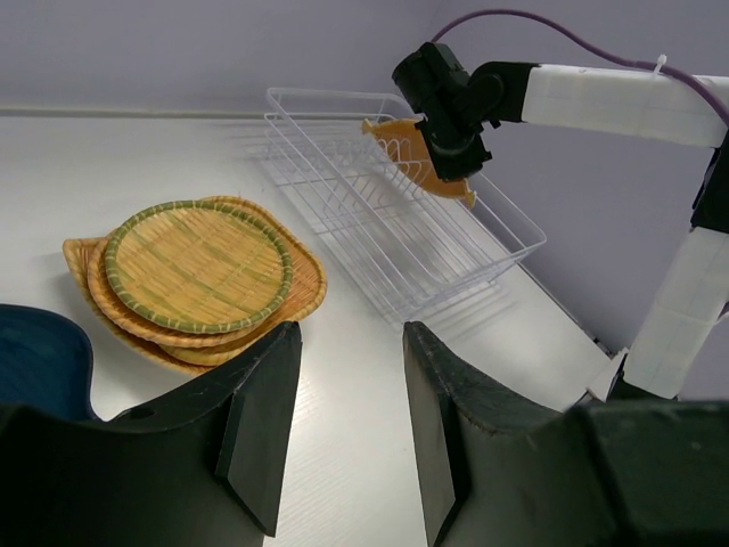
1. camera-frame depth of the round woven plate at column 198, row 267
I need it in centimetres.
~45.5 cm
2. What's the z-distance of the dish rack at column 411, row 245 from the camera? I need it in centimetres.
~74.5 cm
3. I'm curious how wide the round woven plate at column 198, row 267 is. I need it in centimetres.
~17.5 cm
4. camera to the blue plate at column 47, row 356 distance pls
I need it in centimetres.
~36.8 cm
